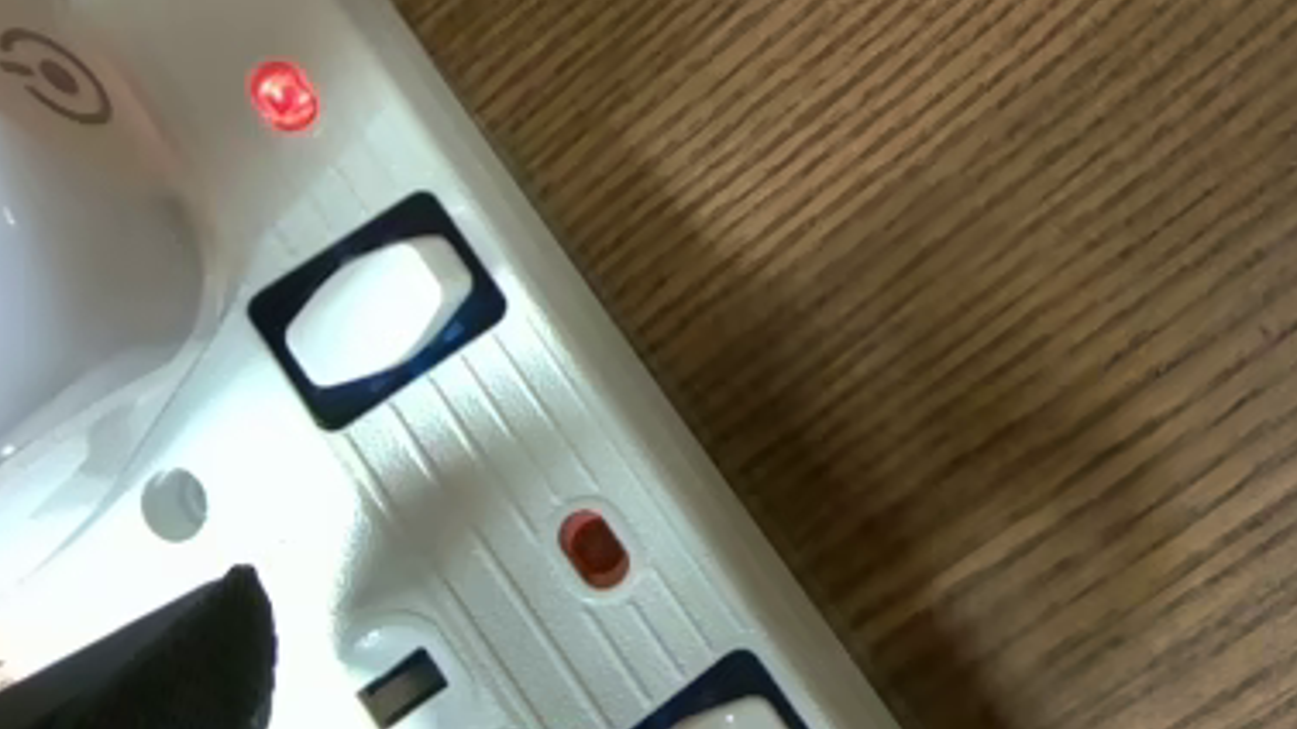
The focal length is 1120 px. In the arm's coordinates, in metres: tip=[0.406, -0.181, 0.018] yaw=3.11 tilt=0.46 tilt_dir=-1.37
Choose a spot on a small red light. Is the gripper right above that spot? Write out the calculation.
Small red light: pixel (283, 94)
Going straight down, the gripper lands at: (840, 552)
Offset right in the picture ~ -0.055 m
Offset up in the picture ~ 0.048 m
Picture right, in the arm's axes = (cos(yaw), sin(yaw)) = (cos(3.11), sin(3.11)) = (-1.000, 0.032)
Picture up, in the arm's axes = (-sin(yaw), cos(yaw)) = (-0.032, -1.000)
Move = offset right * picture right + offset up * picture up = -0.055 * (-1.000, 0.032) + 0.048 * (-0.032, -1.000) = (0.053, -0.050) m
New position = tip + move = (0.406, -0.181) + (0.053, -0.050) = (0.459, -0.231) m
Length of the move = sqrt(0.053**2 + (-0.050)**2) = 0.073 m
Lined up (within 0.02 m)? 0.073 >= 0.02, so no
